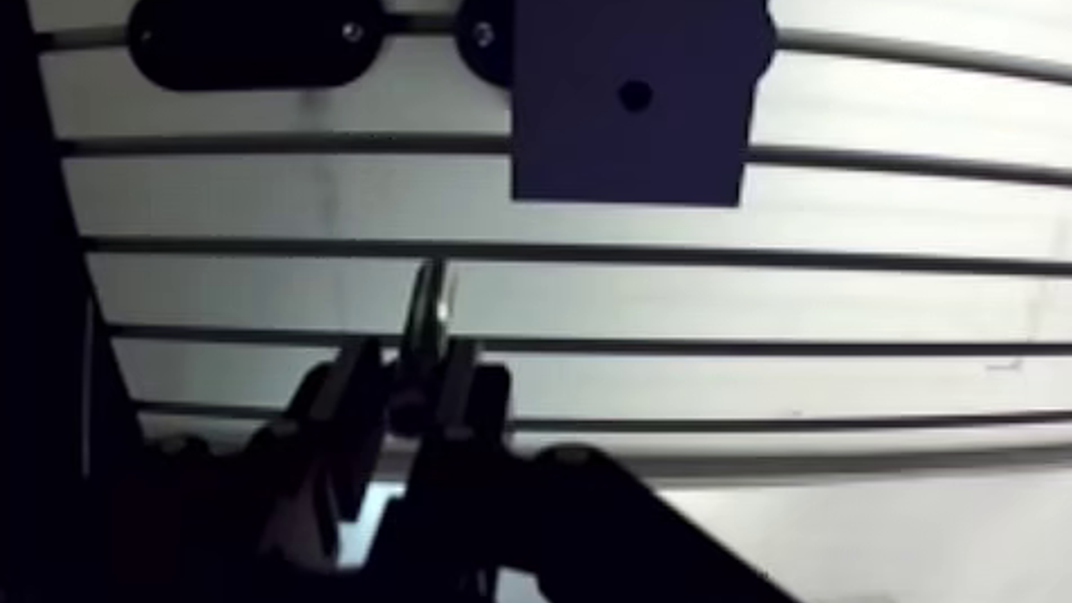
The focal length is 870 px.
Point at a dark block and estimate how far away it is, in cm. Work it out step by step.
Location: (642, 21)
Edges: (515, 65), (762, 73)
Size in the image = √((762 − 515)² + (73 − 65)²) = 247 px
True size ≈ 7.5 cm
Depth = focal length × true size ÷ size in the image = 870 × 7.5 ÷ 247 = 26.4 cm
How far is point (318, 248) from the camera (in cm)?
36.9
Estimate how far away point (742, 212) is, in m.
0.360
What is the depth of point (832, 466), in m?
0.442
